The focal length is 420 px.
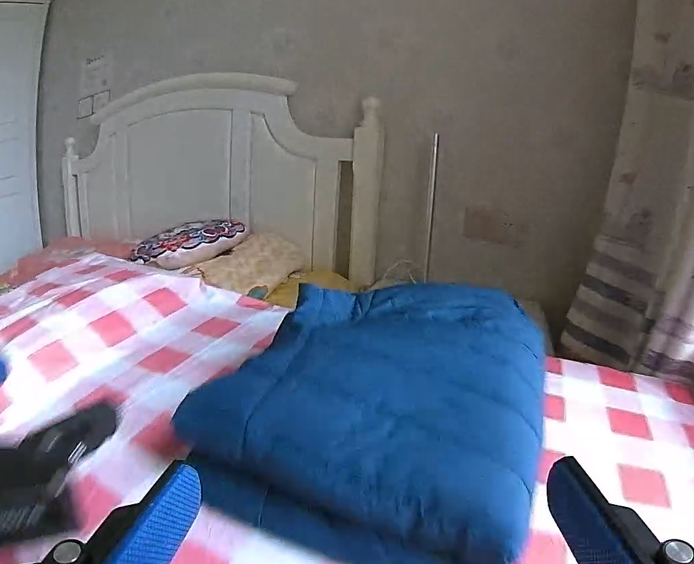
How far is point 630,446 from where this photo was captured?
1.158ft

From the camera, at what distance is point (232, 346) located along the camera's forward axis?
552 millimetres

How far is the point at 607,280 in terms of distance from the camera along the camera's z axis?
2.694 feet

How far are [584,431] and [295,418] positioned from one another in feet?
1.08

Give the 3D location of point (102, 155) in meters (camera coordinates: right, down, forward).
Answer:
(-1.084, -0.598, 1.588)

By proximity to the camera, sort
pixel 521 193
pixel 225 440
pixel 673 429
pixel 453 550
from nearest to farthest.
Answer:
pixel 453 550 < pixel 225 440 < pixel 673 429 < pixel 521 193

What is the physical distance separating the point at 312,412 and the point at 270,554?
0.11 metres

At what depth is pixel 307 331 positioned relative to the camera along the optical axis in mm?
350

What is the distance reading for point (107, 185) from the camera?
1619mm

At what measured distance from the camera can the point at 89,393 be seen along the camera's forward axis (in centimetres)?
42.2

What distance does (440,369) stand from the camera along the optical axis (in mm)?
296

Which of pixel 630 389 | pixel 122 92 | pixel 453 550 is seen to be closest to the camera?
pixel 453 550

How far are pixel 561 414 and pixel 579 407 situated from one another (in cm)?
3.6

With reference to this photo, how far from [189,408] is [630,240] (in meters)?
0.91

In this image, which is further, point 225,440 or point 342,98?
point 342,98

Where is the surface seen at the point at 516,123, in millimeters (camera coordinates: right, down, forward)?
(470, -471, 1076)

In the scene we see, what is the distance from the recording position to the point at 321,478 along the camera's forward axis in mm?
227

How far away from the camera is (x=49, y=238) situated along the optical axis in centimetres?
193.9

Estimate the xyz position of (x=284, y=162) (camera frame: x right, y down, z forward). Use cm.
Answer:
(-20.4, -38.9, 131.6)

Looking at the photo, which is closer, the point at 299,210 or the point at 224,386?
the point at 224,386

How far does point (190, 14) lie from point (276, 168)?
79.6 cm

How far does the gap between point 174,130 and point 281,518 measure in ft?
4.96

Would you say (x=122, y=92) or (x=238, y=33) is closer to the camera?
(x=238, y=33)
